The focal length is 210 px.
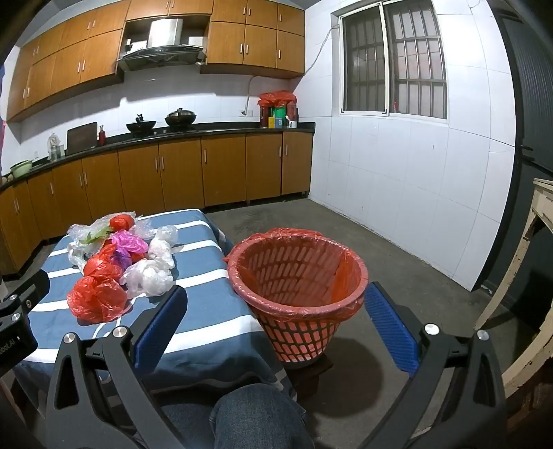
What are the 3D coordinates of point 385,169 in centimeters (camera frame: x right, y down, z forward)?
(83.2, -42.0, 142.4)

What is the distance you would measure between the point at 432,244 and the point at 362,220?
2.252 feet

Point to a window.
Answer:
(394, 59)

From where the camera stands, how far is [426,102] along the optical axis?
3.663 ft

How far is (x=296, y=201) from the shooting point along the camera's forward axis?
2279 millimetres

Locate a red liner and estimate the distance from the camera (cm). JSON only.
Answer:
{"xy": [297, 273], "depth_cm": 56.5}

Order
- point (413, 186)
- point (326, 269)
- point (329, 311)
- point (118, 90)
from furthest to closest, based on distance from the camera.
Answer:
point (118, 90)
point (413, 186)
point (326, 269)
point (329, 311)

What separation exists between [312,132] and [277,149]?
45.8cm

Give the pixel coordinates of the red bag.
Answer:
[97, 297]

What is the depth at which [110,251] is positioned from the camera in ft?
0.97

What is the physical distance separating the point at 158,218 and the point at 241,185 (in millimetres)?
1418

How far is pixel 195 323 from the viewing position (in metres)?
0.27

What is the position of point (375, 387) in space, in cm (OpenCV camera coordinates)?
(35.1, 57.8, 52.6)

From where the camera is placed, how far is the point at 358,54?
1481 mm

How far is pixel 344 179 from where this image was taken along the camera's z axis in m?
1.86

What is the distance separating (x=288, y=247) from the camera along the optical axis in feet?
1.77

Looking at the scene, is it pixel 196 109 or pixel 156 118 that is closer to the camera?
pixel 156 118

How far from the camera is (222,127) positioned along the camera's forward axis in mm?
2170

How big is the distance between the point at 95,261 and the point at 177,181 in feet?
5.20
